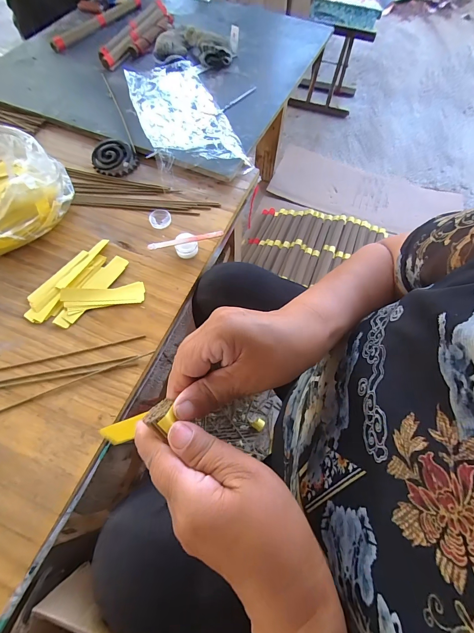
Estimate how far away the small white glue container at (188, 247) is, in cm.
47.1
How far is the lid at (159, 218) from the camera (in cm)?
50.9
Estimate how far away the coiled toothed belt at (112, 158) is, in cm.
55.0
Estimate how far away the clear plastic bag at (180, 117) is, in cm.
60.3
